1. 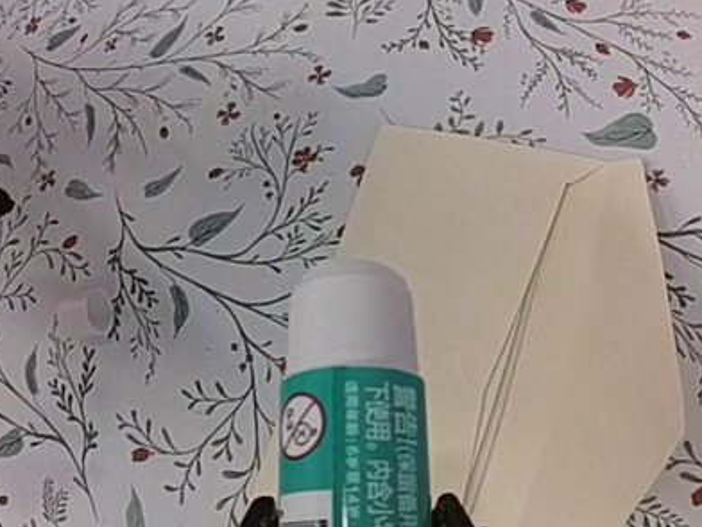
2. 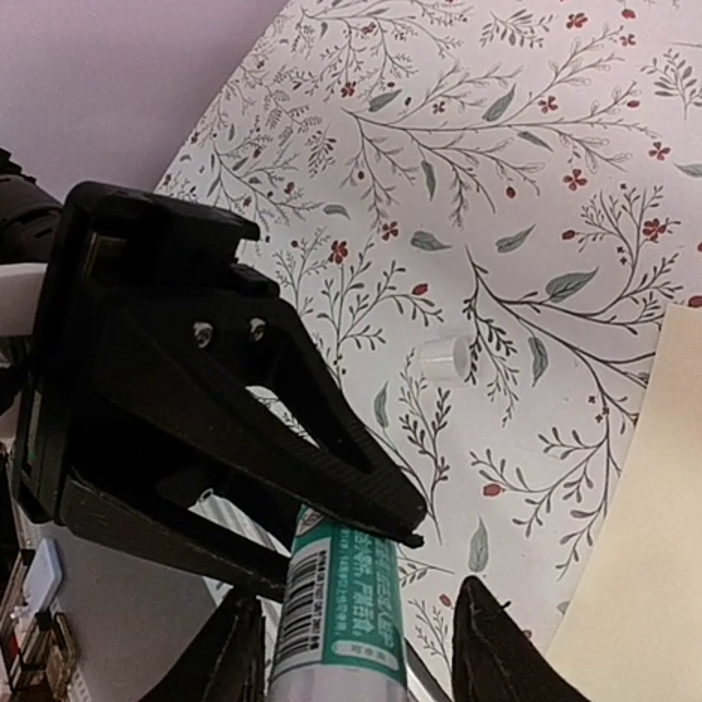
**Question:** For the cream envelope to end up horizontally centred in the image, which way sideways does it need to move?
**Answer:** left

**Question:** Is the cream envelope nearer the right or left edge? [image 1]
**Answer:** right

